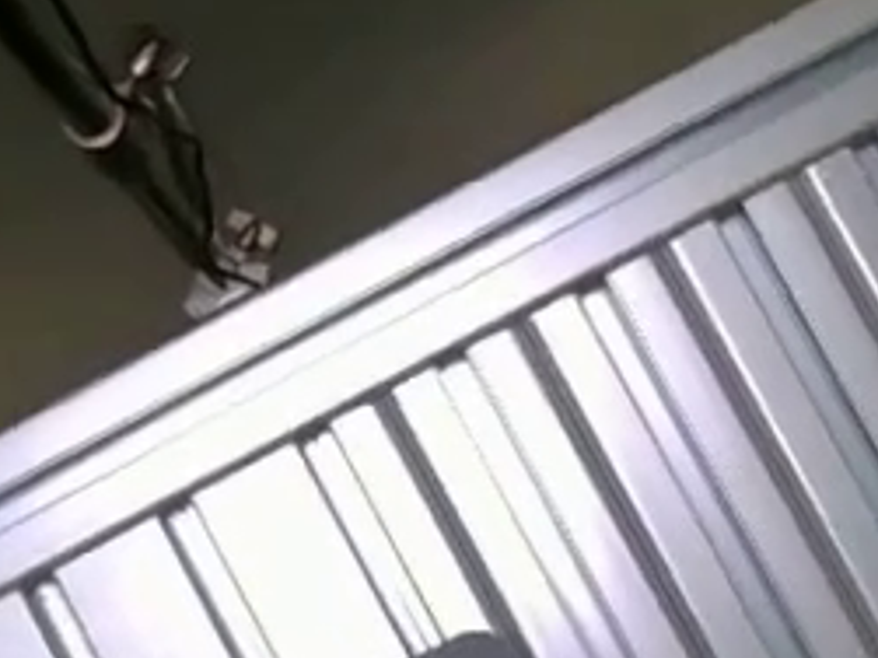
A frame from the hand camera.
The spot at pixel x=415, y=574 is 0.000 m above the work surface.
